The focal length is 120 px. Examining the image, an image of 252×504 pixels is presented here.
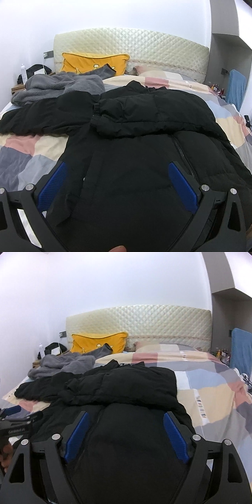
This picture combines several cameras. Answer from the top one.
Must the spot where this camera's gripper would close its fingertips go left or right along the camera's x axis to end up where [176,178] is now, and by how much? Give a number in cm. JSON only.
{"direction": "right", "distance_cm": 5.5}

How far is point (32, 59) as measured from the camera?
39.03 inches

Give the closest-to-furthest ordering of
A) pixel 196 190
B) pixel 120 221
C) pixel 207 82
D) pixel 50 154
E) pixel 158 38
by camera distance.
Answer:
pixel 196 190, pixel 120 221, pixel 50 154, pixel 158 38, pixel 207 82

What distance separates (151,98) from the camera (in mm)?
347

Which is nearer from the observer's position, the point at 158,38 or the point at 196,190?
the point at 196,190

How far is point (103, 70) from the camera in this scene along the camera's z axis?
0.84m

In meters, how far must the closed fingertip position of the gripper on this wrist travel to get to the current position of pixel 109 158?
0.12

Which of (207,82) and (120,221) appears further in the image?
(207,82)

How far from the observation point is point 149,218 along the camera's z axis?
127 millimetres

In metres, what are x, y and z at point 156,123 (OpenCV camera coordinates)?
(0.077, -0.007, 0.299)

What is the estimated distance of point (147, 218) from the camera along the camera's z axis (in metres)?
0.13

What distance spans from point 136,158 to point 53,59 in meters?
1.46

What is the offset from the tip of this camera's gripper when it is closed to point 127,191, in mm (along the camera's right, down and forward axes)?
(14, 69, 44)

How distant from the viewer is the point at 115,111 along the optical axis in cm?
32.0

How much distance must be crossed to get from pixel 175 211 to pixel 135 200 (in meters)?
0.07

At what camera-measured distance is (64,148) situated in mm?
298

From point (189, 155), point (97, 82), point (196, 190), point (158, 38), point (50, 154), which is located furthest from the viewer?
point (158, 38)

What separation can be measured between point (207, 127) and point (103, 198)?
13.41 inches

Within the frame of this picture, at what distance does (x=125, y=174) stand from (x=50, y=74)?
142.8 centimetres

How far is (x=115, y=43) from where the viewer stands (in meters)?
0.95

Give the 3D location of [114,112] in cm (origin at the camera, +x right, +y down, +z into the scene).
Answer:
(-3.1, -3.5, 32.0)

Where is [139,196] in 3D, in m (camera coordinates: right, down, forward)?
(0.022, 0.109, 0.163)

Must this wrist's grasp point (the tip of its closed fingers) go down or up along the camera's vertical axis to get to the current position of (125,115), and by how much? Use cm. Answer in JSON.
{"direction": "up", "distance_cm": 6.4}

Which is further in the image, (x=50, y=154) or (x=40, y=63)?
(x=40, y=63)

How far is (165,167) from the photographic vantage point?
0.667ft

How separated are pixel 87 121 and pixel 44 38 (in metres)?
1.42

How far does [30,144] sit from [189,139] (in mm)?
456
